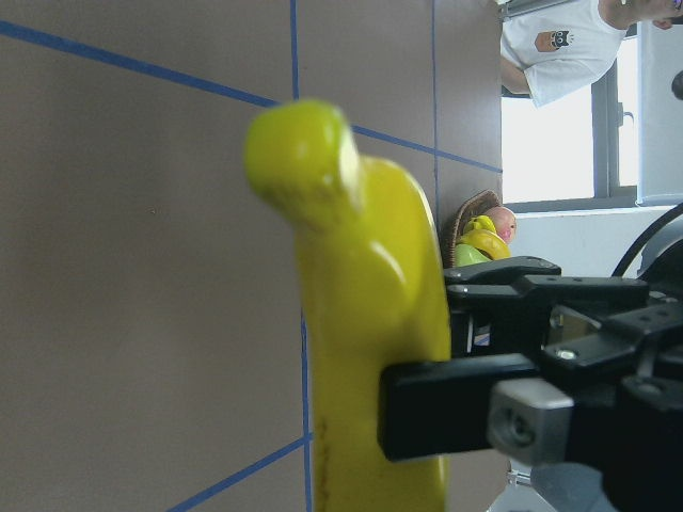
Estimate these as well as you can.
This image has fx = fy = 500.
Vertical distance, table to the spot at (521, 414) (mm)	354
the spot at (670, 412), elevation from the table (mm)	383
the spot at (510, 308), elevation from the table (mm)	334
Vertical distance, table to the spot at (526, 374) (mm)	352
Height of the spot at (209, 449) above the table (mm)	0
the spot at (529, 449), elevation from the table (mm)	356
